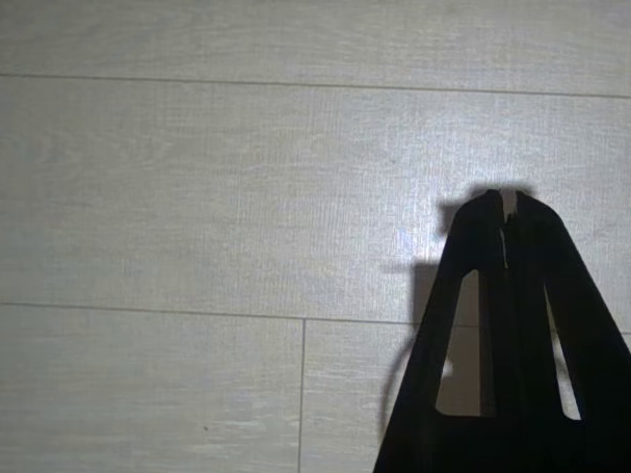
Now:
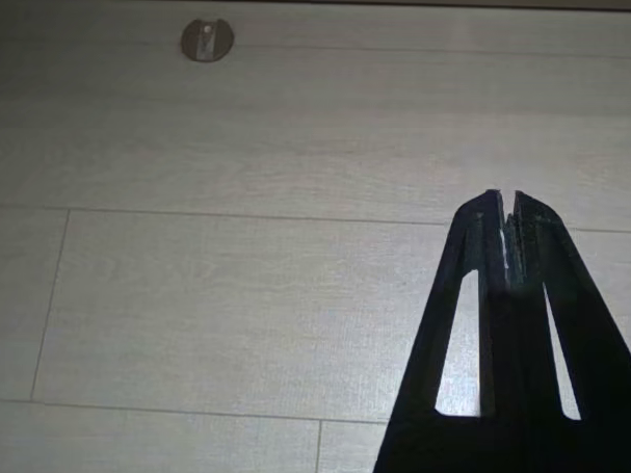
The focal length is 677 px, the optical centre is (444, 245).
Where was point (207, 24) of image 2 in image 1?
out of view
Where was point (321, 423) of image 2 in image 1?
[305, 322]
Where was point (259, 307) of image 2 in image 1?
[225, 192]
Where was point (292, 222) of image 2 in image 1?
[256, 89]
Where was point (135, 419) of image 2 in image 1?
[99, 319]
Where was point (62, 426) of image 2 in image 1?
[20, 328]
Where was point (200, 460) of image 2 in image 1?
[174, 362]
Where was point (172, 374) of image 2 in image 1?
[133, 270]
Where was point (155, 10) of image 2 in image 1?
out of view
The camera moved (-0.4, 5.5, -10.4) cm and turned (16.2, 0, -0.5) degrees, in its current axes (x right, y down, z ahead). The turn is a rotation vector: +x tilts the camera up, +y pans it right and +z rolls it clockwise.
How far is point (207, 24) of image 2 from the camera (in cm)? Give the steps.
Match in image 1: out of view, so can't triangulate
Estimated depth ≈ 75.2 cm
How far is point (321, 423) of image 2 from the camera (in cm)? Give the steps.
Match in image 1: (305, 322)
Lens distortion: small
With the camera's turn undone = (305, 322) rotated by (-16.2, 0, 0.5) degrees = (293, 527)
Disparity in y = 527 - 423 = 104 px
Pixels from centre = 527 - 245 = 282 px
Depth = (focal length * move down - pixels from centre * move ahead) / disparity = (677 * 5.5 - 282 * (-10.4)) / 104 = (3723.5 - (-2932.8)) / 104 = 6656.3 / 104 = 64.0 cm
